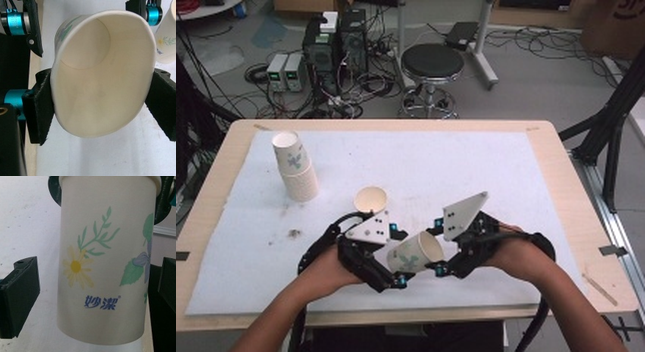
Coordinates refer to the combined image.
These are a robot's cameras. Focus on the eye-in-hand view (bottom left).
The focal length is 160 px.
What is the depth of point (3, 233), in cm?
27.2
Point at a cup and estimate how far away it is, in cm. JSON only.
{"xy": [102, 267], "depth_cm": 8.2}
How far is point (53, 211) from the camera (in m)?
0.311
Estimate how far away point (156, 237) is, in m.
1.096
